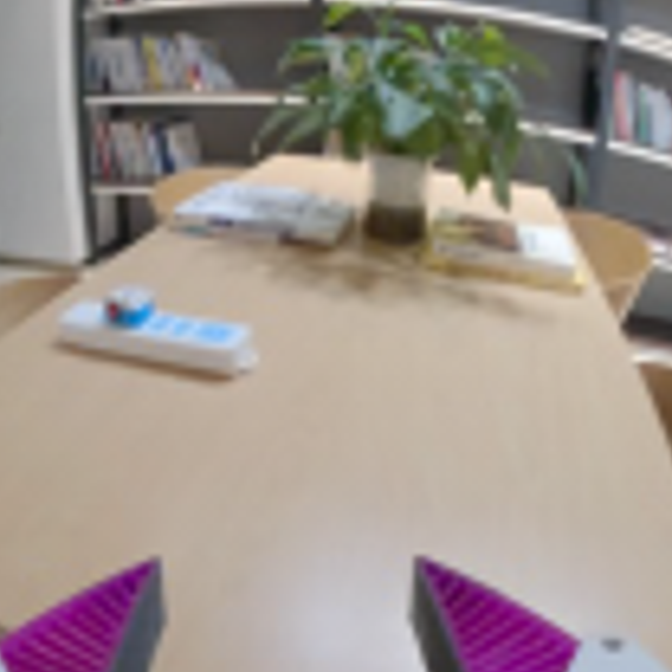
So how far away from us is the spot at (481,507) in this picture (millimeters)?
Somewhere near 383 mm.
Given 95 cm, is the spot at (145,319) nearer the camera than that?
yes
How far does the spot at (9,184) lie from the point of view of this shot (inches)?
Depth: 91.4 in.
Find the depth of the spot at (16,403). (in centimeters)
The camera is 44.1 cm from the spot at (16,403).
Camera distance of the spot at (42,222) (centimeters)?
Around 239.0 cm.
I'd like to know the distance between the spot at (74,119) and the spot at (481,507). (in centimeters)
Best guess: 241.8 cm.
